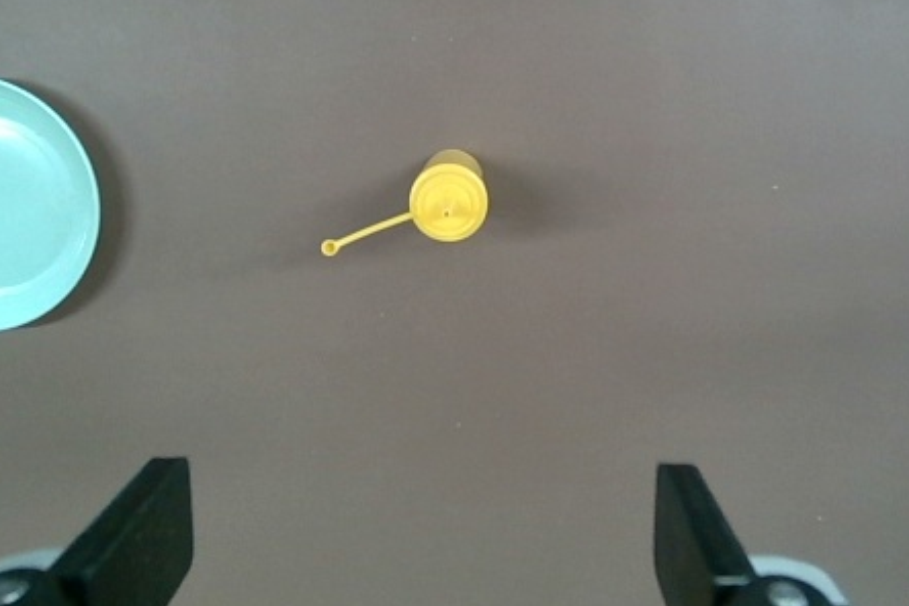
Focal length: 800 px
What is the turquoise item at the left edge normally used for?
Serving or holding food

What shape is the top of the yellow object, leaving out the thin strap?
Round

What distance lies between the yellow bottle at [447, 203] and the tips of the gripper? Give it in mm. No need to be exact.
312 millimetres

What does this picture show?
A gripper's two black fingers reach over a plain brownish-grey surface holding a yellow object with a thin strap sticking out and, at the left edge, part of a light turquoise dish.

